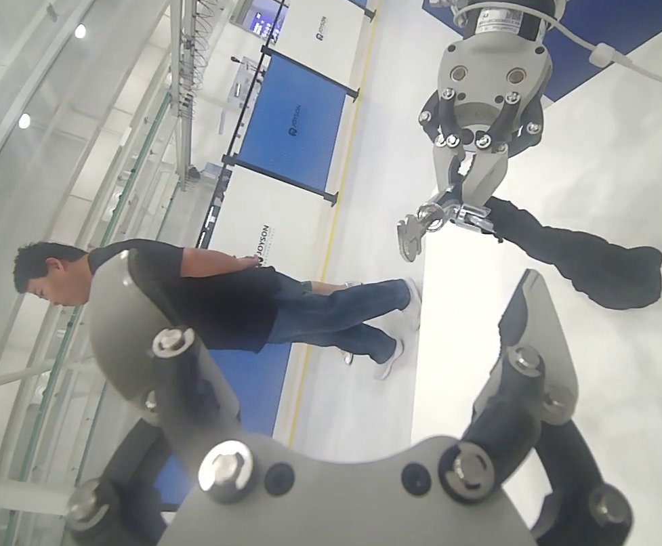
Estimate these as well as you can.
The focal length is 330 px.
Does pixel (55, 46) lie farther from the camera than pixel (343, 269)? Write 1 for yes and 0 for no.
1

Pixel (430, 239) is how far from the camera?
0.63 m

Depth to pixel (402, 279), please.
1.77 m

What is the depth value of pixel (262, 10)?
5.83 m

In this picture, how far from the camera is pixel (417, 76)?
2.36 m

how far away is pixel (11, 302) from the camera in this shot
4.05 m

